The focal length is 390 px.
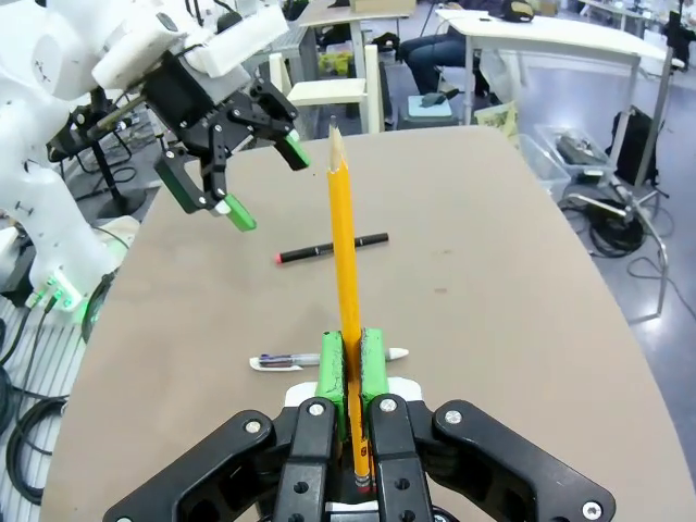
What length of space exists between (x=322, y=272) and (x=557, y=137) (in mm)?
2191

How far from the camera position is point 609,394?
285 millimetres

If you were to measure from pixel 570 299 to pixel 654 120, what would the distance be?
1.466m

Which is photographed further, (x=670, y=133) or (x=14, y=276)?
(x=670, y=133)

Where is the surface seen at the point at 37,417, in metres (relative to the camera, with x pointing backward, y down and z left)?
(-0.457, 0.238, 0.500)

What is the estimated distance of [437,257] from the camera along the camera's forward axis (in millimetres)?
429

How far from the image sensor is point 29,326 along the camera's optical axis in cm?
57.6

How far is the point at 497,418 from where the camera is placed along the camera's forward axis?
0.954 feet

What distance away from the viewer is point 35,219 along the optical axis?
0.505 metres

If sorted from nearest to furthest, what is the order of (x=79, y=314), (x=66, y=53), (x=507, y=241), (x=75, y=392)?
(x=66, y=53), (x=75, y=392), (x=507, y=241), (x=79, y=314)

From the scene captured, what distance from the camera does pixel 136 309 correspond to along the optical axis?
1.367 feet

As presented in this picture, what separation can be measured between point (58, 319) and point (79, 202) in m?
2.194

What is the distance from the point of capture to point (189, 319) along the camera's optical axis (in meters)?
0.399

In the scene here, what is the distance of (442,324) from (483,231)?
0.496 ft

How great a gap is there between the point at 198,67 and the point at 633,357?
17.71 inches

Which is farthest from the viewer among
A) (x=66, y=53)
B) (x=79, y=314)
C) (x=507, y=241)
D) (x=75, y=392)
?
(x=79, y=314)

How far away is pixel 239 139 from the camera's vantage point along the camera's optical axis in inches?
12.93

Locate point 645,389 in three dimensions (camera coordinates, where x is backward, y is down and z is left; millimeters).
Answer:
(-279, 112, -275)

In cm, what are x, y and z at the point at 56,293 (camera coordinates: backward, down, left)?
(-58.5, 4.5, 54.0)

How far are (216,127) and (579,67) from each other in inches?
168.38

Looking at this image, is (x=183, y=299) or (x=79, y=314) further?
(x=79, y=314)

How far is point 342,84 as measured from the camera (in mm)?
1465

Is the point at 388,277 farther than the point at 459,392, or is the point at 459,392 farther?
the point at 388,277
